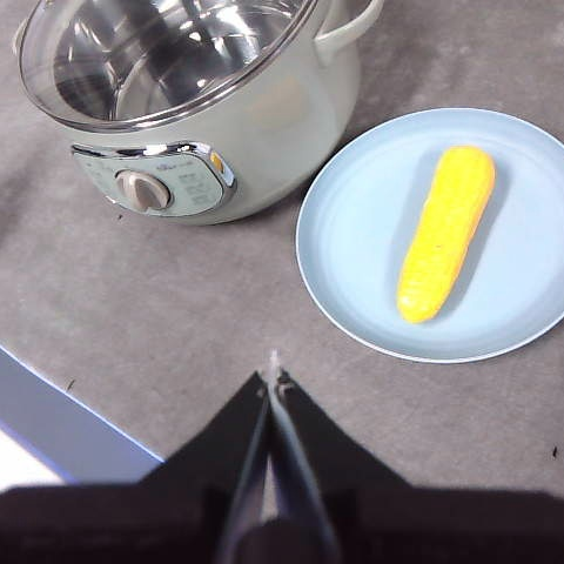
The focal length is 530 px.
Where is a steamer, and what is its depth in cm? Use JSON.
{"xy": [202, 105], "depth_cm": 32.6}
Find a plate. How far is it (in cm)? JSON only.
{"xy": [538, 235], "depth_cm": 36.2}
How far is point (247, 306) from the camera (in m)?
0.411
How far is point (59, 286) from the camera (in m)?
0.477
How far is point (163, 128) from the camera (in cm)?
33.4
